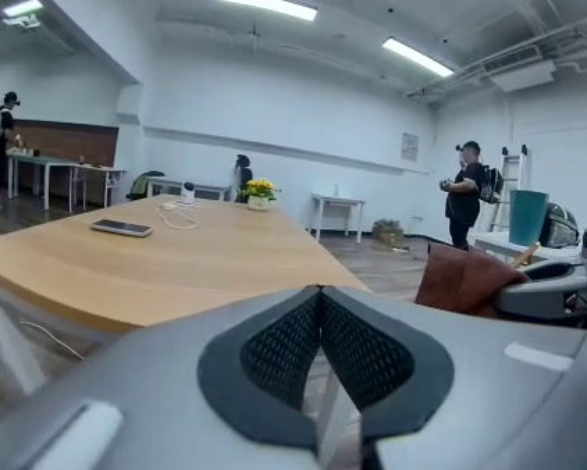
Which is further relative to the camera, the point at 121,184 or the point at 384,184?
the point at 384,184

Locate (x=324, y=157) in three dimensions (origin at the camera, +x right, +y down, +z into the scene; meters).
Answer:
(0.539, -1.344, 3.464)

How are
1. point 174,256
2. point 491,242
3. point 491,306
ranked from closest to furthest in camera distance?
point 491,306 → point 174,256 → point 491,242

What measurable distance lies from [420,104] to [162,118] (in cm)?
499.1

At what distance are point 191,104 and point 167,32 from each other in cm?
137.8

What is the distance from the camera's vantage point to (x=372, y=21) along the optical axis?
1.673 m

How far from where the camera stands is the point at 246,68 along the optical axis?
8.807ft

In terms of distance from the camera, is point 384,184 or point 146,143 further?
point 384,184

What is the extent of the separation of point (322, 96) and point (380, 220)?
2.610 m

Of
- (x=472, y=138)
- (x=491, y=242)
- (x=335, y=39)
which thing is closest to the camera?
(x=491, y=242)

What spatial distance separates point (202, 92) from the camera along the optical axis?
8.842ft

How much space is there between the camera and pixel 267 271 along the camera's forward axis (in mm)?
443

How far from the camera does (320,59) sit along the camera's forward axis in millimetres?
2697

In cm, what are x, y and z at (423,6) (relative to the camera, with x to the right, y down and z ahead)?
(160.0, -278.7, 132.0)

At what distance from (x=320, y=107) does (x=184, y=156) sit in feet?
7.922

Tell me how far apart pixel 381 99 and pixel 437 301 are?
429.4cm

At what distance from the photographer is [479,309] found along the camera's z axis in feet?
0.586

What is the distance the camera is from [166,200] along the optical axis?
1017 millimetres

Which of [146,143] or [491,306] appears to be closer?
[491,306]

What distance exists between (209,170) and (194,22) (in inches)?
92.46

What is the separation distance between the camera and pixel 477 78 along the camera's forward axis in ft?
6.803

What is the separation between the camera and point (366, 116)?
328.2cm

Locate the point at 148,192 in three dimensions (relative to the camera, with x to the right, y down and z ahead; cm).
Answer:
(-181.5, -44.4, 234.8)
